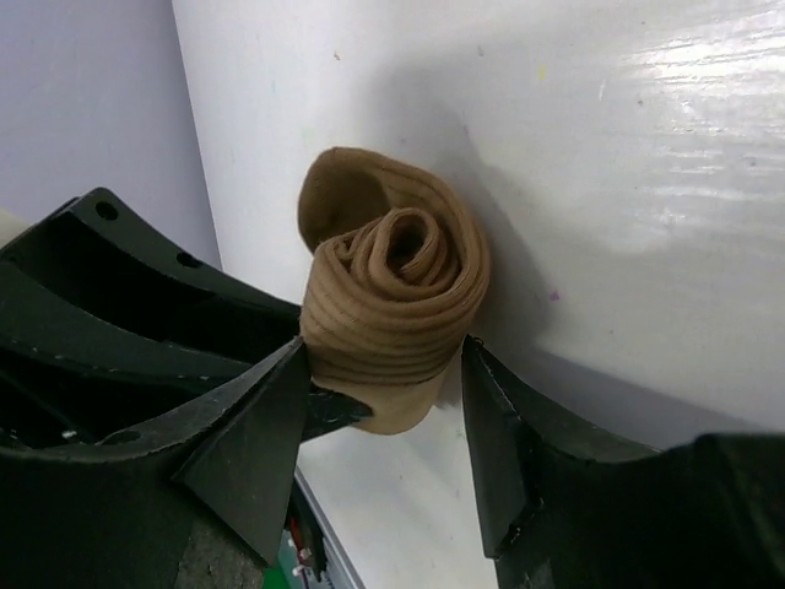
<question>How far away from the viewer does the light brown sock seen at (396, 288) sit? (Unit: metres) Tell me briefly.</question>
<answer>About 0.130 m from the camera.</answer>
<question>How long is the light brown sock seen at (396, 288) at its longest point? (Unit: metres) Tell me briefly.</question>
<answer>It's 0.093 m long.</answer>
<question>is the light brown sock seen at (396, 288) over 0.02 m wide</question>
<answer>yep</answer>
